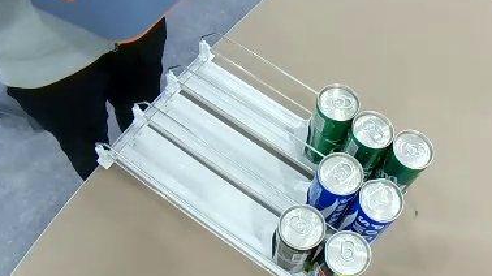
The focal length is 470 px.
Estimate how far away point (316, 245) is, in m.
0.505
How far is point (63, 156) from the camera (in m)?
1.530
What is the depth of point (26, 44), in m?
0.555
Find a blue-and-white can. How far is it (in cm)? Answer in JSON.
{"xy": [376, 206], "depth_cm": 50.4}
